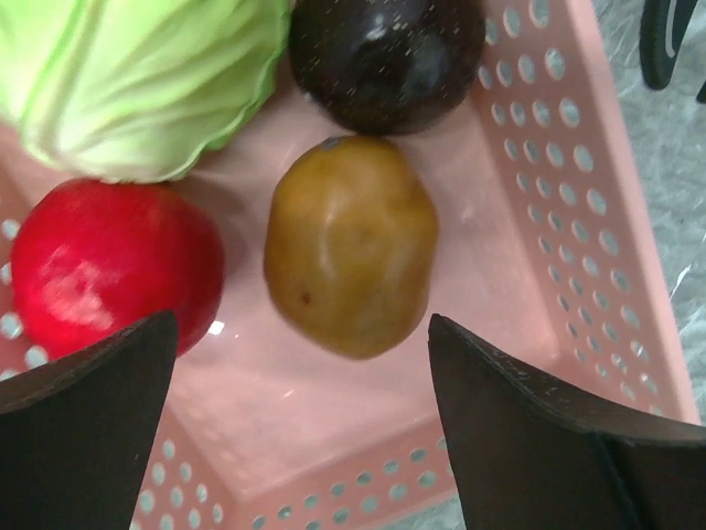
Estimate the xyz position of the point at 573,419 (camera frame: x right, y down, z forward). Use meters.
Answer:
(0.033, 0.023, 0.074)

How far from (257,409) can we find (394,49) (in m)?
0.180

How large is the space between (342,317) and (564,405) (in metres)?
0.097

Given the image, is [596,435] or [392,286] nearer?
[596,435]

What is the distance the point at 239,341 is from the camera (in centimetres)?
22.8

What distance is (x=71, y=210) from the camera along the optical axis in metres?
0.144

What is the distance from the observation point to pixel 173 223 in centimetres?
15.7

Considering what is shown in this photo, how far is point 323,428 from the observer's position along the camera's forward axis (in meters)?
0.248

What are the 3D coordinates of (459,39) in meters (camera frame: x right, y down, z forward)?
(0.032, -0.068, 0.145)

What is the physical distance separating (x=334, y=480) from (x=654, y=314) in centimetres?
16.5

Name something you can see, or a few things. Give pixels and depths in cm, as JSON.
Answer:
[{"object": "red fruit", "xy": [114, 265], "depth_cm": 14.3}, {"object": "pink basket", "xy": [570, 166], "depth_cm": 15.5}, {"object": "brown potato", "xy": [351, 243], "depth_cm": 16.1}, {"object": "dark round fruit", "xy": [384, 50], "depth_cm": 14.1}, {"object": "cabbage", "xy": [119, 77], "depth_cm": 11.6}]

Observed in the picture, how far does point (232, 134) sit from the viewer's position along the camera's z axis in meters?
0.157

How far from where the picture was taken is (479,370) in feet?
0.343

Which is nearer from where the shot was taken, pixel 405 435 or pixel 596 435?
pixel 596 435

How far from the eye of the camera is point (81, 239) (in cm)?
14.1

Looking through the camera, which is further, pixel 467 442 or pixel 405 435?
pixel 405 435

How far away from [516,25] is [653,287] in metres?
0.089

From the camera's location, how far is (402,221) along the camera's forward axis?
0.541 ft
